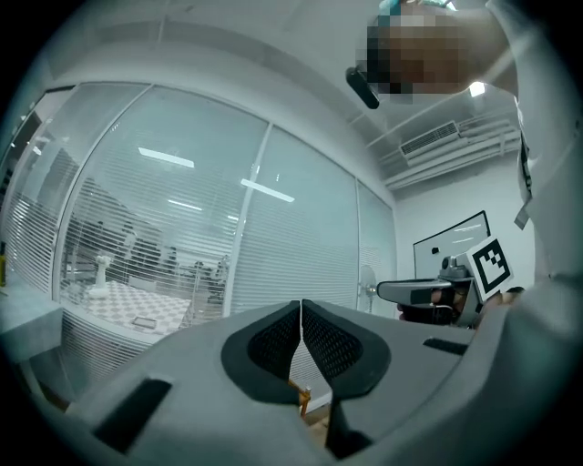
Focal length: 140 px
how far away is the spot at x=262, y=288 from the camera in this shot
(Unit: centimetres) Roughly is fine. roughly 74 cm
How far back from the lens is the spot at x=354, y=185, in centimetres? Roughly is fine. roughly 144 cm
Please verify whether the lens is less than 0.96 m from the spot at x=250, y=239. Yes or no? yes
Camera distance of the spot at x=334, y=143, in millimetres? roughly 1369 mm
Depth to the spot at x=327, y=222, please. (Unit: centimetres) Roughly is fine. roughly 110 cm
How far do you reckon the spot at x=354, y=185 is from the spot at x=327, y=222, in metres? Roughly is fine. roughly 0.71 m
